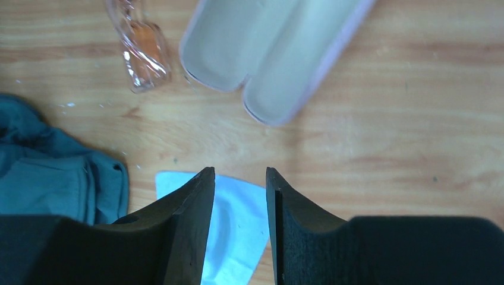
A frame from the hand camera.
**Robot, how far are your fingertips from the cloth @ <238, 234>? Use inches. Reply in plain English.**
The separation between the fingertips and the cloth @ <238, 234> measures 5.1 in.

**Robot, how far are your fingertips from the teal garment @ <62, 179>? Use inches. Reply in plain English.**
The separation between the fingertips and the teal garment @ <62, 179> measures 8.1 in.

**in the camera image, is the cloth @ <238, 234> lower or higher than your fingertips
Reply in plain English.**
The cloth @ <238, 234> is lower in the camera image.

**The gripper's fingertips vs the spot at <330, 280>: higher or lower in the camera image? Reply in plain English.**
The gripper's fingertips are higher in the camera image.

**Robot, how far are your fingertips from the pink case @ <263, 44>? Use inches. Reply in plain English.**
The separation between the fingertips and the pink case @ <263, 44> measures 5.0 in.

